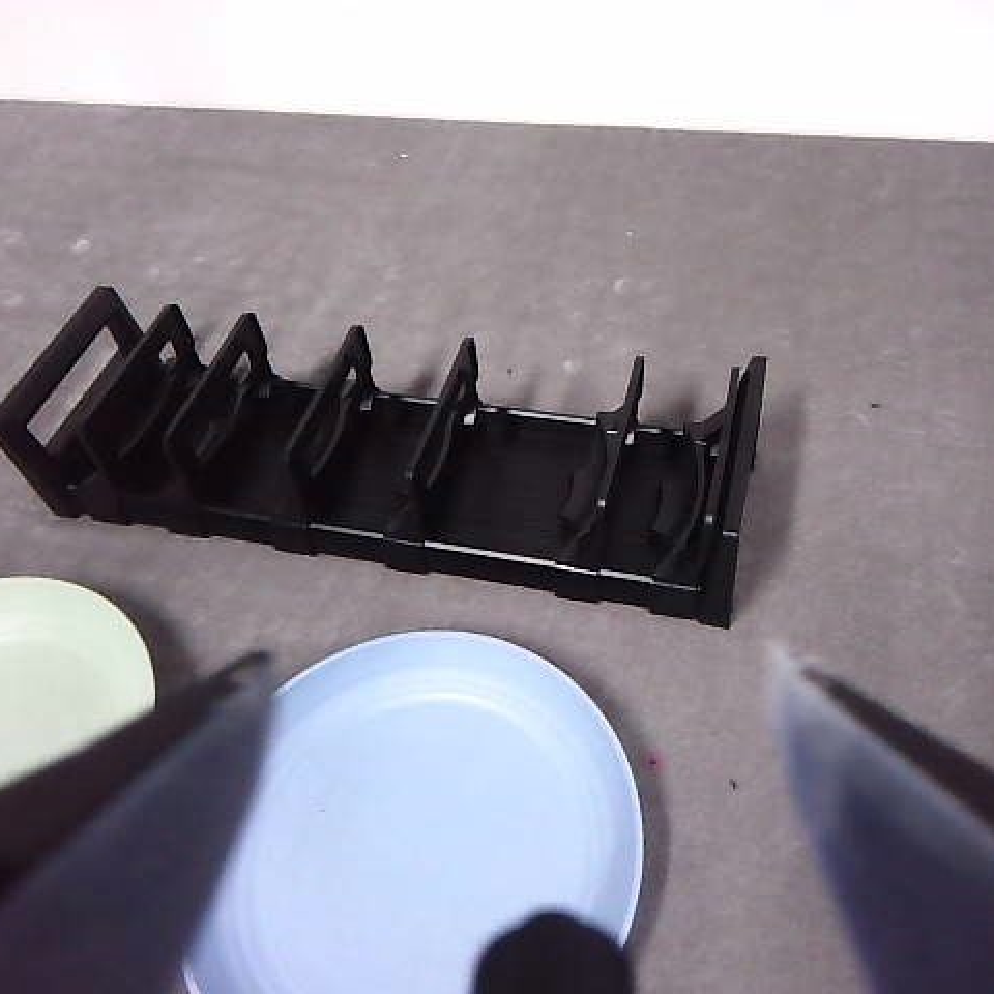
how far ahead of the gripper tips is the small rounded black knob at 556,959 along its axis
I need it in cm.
17.6
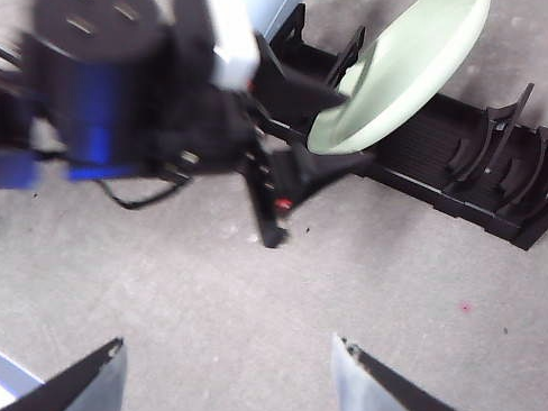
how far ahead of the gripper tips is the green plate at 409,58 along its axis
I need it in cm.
31.0
